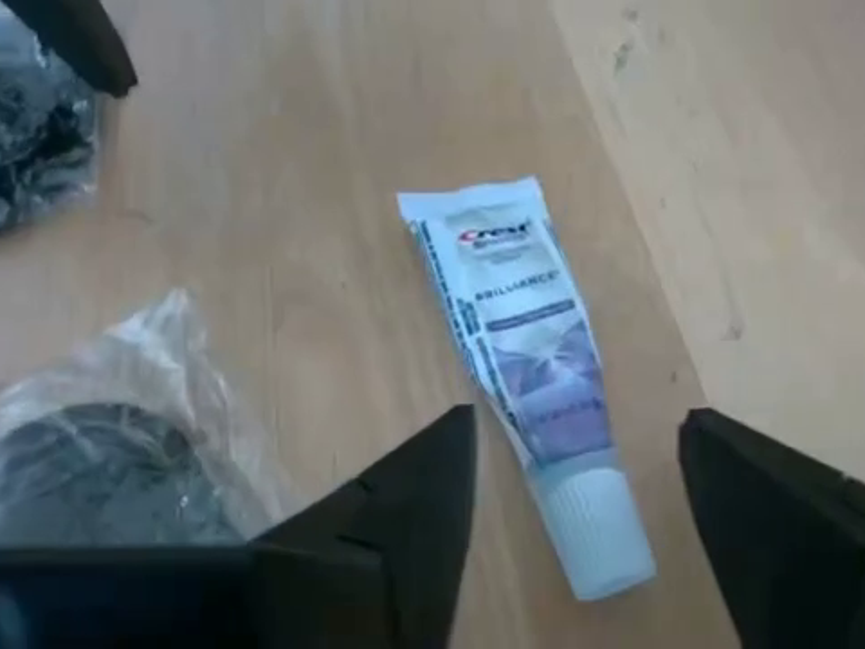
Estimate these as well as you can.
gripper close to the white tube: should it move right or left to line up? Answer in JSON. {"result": "left"}
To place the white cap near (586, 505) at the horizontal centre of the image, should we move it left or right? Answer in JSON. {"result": "left"}
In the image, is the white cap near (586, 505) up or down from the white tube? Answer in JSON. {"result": "down"}
